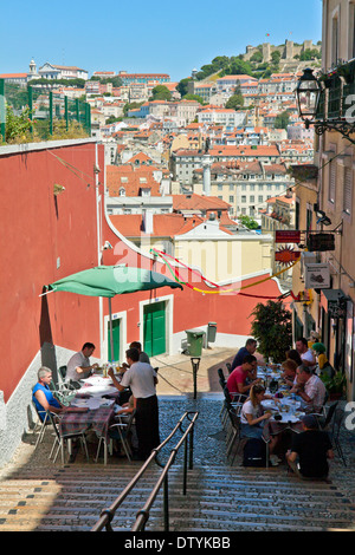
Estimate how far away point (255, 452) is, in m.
7.48
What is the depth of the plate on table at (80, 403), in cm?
795.3
